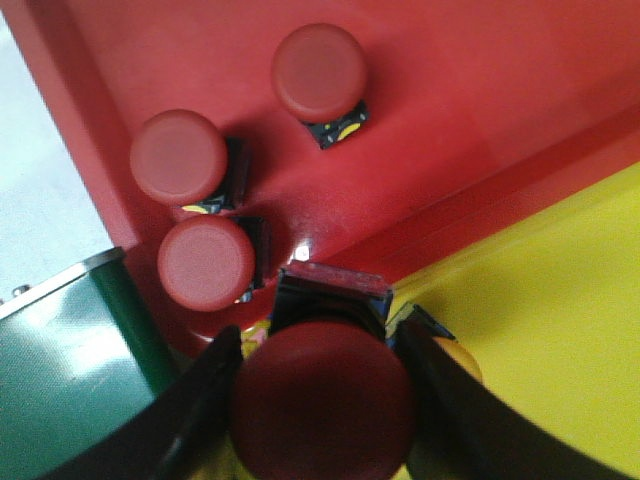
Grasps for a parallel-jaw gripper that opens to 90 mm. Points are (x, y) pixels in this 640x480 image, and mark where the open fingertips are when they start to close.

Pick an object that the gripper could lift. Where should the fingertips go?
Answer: [[256, 104], [388, 78]]

